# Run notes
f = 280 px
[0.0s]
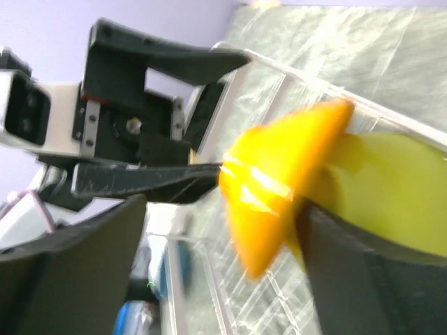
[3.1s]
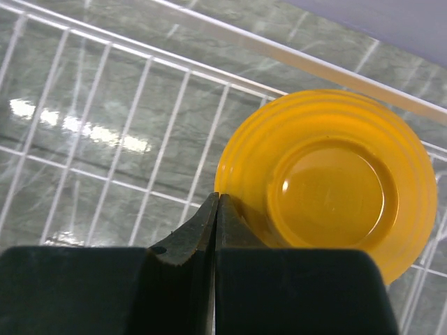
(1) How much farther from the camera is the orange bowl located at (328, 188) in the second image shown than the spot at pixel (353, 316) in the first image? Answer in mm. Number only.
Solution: 56
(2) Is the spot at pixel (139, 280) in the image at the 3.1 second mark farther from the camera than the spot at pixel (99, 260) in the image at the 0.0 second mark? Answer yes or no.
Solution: No.
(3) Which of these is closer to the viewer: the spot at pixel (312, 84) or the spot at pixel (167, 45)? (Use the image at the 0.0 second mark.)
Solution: spot at pixel (167, 45)
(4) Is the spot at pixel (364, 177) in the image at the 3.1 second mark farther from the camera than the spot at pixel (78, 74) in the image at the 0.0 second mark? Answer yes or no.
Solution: No.
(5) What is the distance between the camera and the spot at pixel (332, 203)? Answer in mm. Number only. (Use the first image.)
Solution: 129
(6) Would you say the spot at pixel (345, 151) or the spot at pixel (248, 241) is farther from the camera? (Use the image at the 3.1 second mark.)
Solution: spot at pixel (345, 151)
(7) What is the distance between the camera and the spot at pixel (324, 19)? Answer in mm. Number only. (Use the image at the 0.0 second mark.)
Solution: 340
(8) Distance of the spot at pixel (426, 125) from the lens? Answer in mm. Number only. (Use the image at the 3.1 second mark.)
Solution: 248
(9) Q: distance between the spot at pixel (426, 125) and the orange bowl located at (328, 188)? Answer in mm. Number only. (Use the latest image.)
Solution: 180
